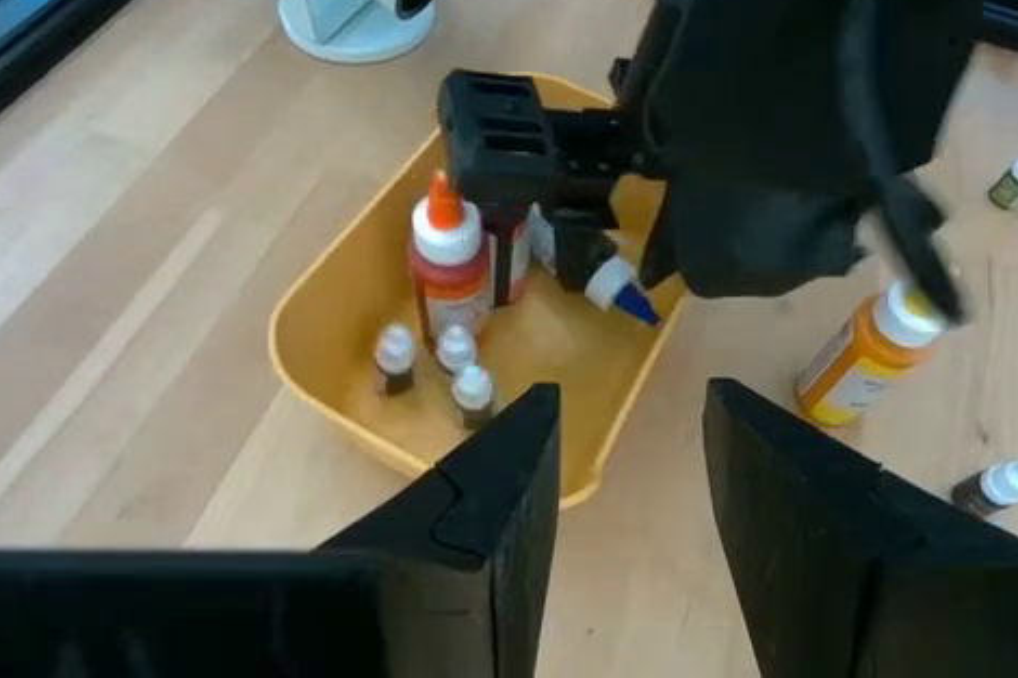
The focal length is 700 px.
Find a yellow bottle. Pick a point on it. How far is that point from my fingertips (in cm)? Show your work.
Where the fingertips would meet: at (638, 417), depth ~ 11.0 cm
Yellow bottle: at (878, 349), depth ~ 30.1 cm
Forward = object depth - fingertip depth = 30.1 - 11.0 = 19.1 cm
Right of the fingertips ~ 12.1 cm
Down from the fingertips ~ 0.5 cm
Total distance = sqrt(forward**2 + right**2 + down**2) = sqrt(19.1**2 + 12.1**2 + 0.5**2) = 22.6 cm
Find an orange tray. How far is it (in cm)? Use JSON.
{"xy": [564, 343], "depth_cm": 36.7}
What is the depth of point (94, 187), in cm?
39.0
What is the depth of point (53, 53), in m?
0.433
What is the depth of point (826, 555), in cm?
7.0
